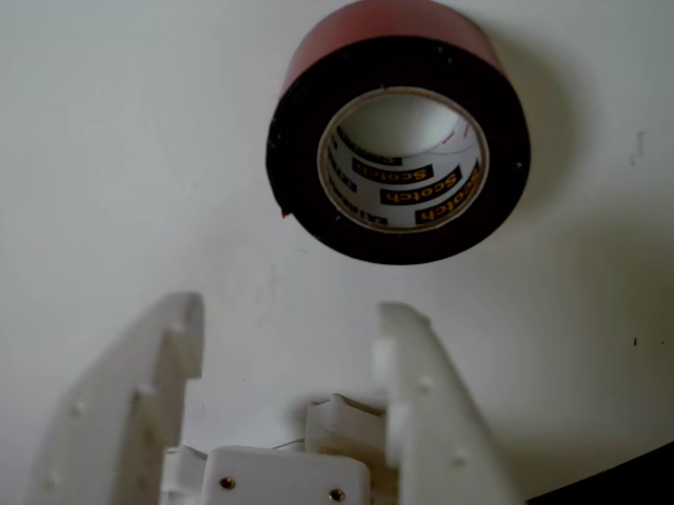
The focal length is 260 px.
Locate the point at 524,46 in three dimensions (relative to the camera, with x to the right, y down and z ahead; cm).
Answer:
(11.2, -11.8, 14.6)

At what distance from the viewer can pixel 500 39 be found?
14.5 centimetres

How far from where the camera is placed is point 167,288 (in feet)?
0.680

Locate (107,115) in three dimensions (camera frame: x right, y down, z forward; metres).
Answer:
(-0.149, -0.092, 0.172)

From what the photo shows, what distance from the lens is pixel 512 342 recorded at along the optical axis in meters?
0.204

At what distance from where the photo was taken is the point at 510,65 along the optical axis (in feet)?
0.490

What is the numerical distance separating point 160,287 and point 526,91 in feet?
0.941

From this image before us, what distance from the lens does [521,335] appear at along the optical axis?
20.3cm

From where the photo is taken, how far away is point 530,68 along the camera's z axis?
15.0 centimetres

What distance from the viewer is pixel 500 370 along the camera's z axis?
21.1cm

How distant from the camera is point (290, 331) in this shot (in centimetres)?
21.2
